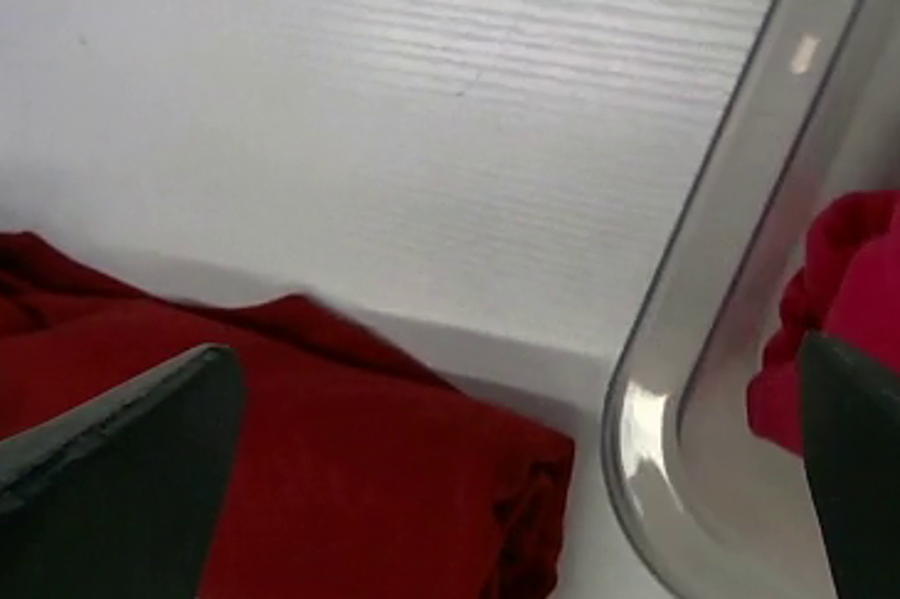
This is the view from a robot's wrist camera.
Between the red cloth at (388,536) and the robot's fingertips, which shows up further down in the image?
the red cloth at (388,536)
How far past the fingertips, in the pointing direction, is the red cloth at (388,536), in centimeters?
roughly 3.6 cm
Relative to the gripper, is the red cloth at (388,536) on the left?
yes
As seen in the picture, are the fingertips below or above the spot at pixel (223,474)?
above
